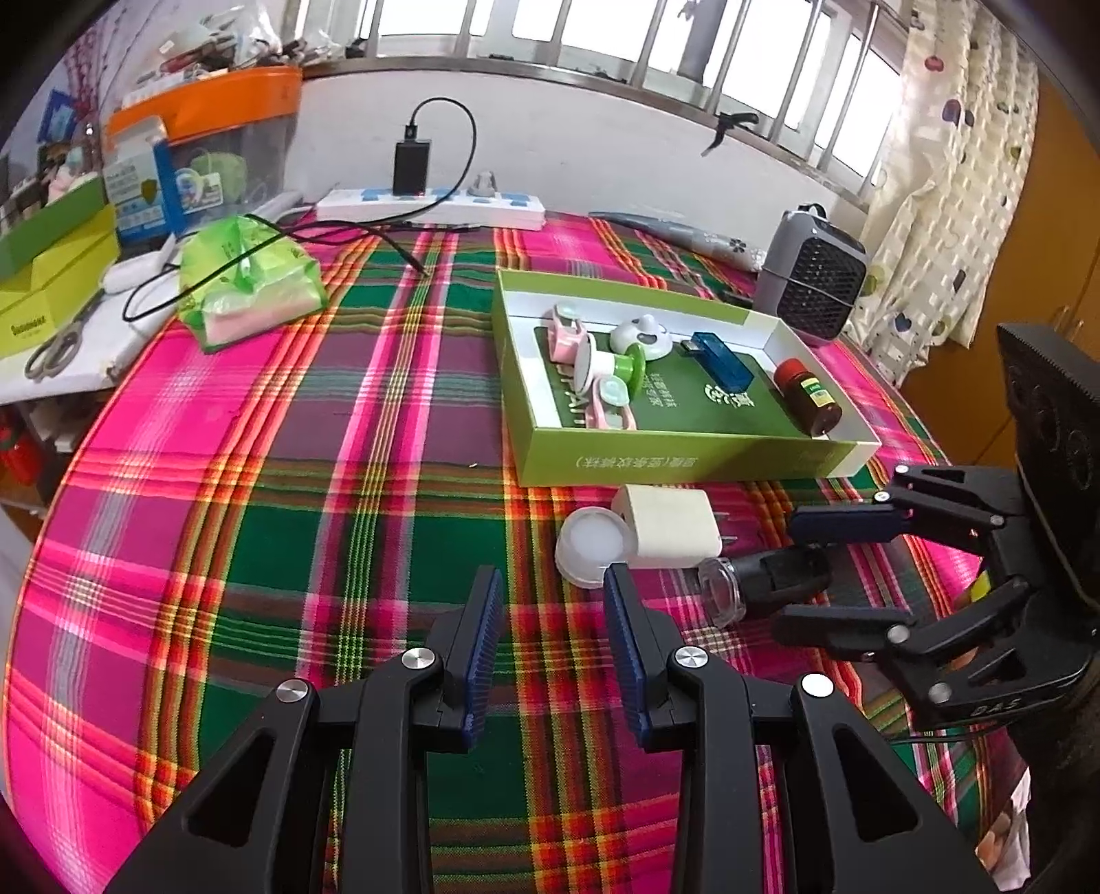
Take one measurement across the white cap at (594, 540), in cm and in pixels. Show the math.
Physical span: about 3.1 cm
Opposite edges: (561, 575), (619, 515)
Span in the image = sqrt((619 - 561)^2 + (575 - 515)^2) = 83 px
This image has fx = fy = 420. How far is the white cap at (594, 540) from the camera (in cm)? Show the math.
Distance = focal length * physical span / span in the image = 420 * 3.1 / 83 = 15.7 cm
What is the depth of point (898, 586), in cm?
18.7
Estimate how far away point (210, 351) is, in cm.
19.6
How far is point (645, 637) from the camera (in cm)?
8.5
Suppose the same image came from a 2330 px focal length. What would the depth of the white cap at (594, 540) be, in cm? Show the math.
Distance = focal length * physical span / span in the image = 2330 * 3.1 / 83 = 87.0 cm
